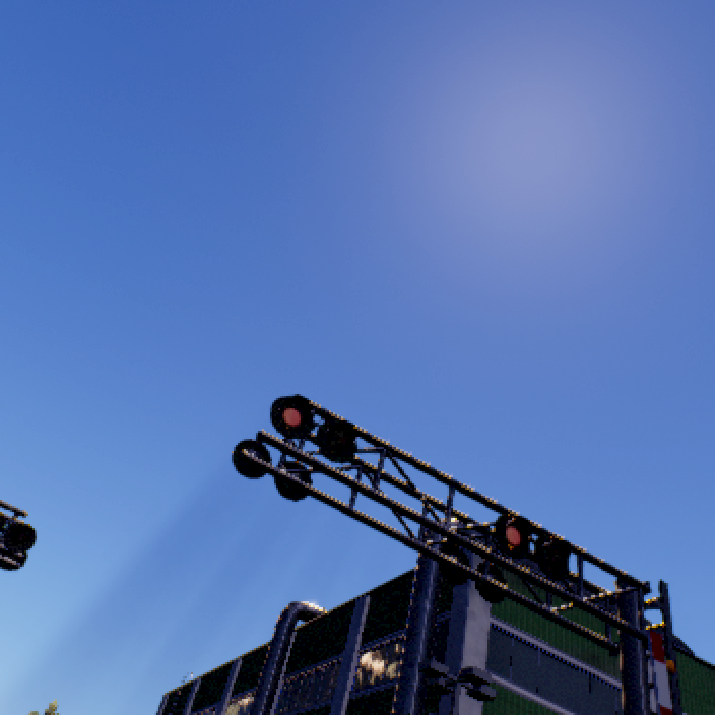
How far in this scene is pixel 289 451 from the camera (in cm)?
996

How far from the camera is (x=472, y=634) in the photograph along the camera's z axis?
22.5 meters

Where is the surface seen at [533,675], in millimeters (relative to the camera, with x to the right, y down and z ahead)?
(5955, 10927, 23297)

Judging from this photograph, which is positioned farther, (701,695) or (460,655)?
(701,695)

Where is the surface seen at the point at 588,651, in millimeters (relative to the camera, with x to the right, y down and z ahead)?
(8355, 10766, 24854)

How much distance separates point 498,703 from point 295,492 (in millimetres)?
15082

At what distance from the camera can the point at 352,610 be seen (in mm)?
31228

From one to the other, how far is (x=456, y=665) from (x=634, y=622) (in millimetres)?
11310

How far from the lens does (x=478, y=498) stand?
11.4 metres

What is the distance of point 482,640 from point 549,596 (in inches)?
461

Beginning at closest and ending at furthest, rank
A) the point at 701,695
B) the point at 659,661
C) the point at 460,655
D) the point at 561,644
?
the point at 659,661
the point at 460,655
the point at 561,644
the point at 701,695

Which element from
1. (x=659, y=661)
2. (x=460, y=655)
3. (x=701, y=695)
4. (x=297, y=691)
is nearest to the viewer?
(x=659, y=661)

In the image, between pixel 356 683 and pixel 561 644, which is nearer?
pixel 561 644

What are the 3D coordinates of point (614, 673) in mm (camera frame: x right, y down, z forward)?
(9317, 11578, 24944)

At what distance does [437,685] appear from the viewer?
827 inches

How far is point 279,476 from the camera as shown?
416 inches

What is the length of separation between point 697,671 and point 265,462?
24.7m

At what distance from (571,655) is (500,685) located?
3.64 metres

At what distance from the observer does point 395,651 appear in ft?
86.5

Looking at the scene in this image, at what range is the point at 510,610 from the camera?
24.0 m

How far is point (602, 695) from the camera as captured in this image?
79.8 ft

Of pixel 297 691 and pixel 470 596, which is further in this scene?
pixel 297 691

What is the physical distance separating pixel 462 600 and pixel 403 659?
2826mm
